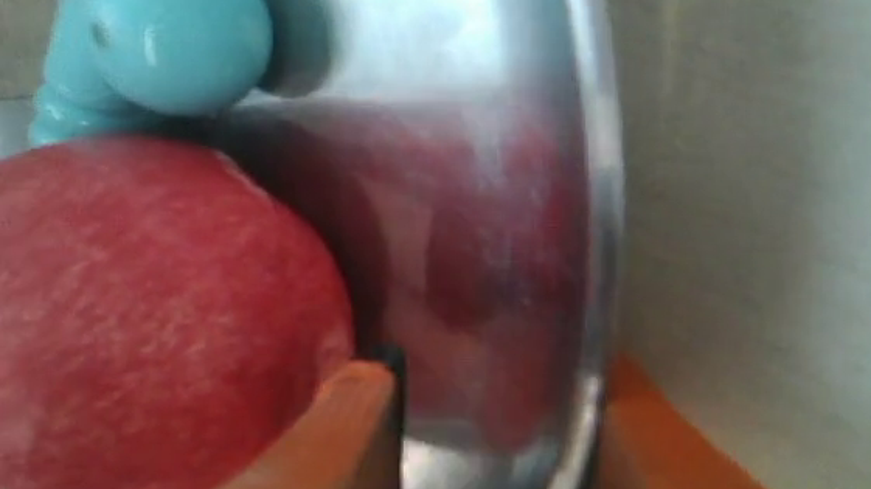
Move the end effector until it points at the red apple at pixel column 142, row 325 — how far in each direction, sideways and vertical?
Left 0.048 m, up 0.018 m
